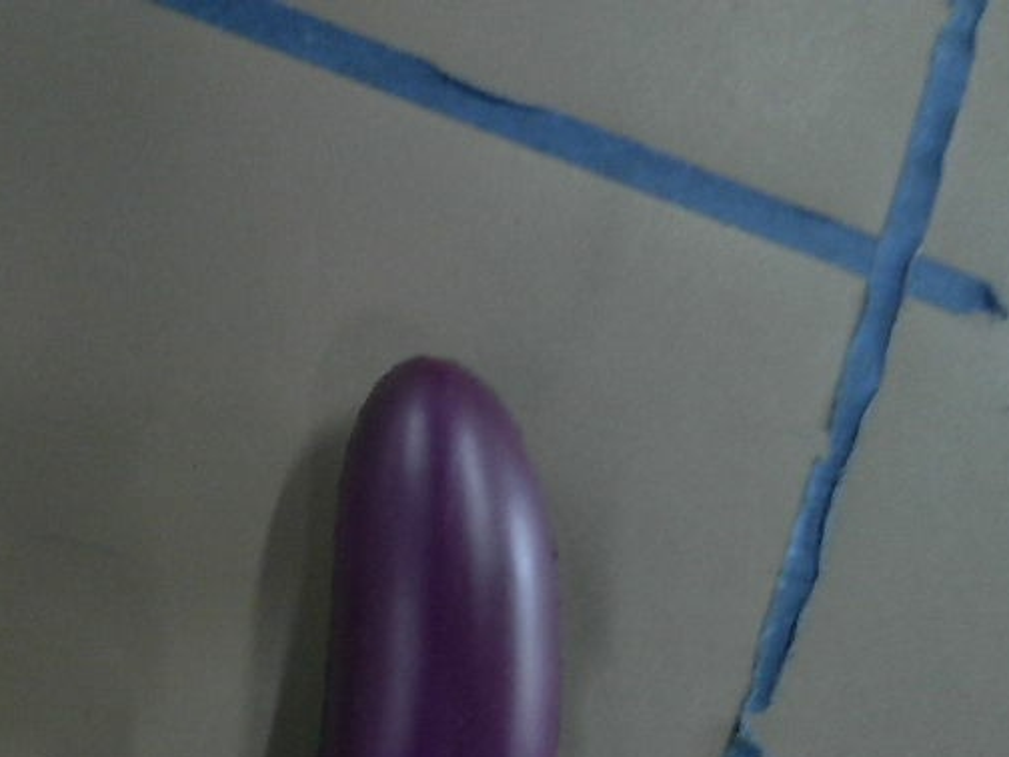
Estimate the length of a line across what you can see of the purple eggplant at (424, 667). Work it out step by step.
True span ≈ 4.3 cm
Endpoints: (331, 656), (559, 685)
Span in pixels = √((559 − 331)² + (685 − 656)²) = 230 px
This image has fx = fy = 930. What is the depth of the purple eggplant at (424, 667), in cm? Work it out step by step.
Depth = focal length × true span ÷ span in pixels = 930 × 4.3 ÷ 230 = 17.4 cm
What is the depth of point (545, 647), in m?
0.172
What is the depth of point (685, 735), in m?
0.203
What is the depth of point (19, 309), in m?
0.186
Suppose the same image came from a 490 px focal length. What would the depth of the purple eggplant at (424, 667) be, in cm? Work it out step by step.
Depth = focal length × true span ÷ span in pixels = 490 × 4.3 ÷ 230 = 9.2 cm
